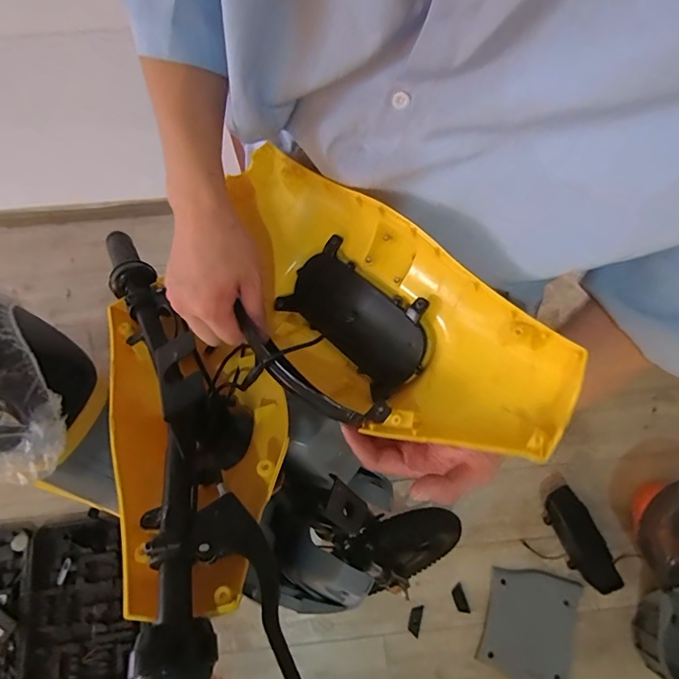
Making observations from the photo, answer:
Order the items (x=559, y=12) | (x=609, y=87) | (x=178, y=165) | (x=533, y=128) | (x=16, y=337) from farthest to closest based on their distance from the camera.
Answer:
(x=16, y=337) > (x=178, y=165) > (x=533, y=128) > (x=609, y=87) > (x=559, y=12)

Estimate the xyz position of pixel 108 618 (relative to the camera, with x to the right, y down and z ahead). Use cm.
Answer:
(-60.9, 73.6, 113.1)

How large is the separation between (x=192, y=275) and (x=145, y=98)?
1.197m

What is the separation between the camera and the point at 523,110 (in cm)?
27.2

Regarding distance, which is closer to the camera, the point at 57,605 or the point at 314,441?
the point at 314,441

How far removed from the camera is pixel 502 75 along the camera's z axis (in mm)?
259

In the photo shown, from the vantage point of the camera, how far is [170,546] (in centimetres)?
30.0

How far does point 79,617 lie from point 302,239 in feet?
4.172

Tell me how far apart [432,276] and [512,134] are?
11.6cm

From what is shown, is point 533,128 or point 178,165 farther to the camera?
point 178,165

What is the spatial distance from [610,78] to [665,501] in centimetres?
118.9

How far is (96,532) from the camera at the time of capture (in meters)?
1.193

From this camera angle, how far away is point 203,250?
1.172ft

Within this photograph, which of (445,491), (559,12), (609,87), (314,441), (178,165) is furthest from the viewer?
(314,441)

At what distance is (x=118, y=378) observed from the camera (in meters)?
0.448

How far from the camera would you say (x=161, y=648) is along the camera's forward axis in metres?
0.266

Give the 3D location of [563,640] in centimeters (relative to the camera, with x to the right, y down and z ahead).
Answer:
(60.7, 81.6, 116.1)

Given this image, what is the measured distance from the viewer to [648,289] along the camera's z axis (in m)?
0.335

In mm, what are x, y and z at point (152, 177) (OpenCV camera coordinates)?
(-644, -555, 1473)

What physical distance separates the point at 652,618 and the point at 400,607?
0.626 meters

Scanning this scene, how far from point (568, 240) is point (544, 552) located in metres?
1.256

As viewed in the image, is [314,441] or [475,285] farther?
[314,441]

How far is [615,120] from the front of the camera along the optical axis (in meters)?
0.249
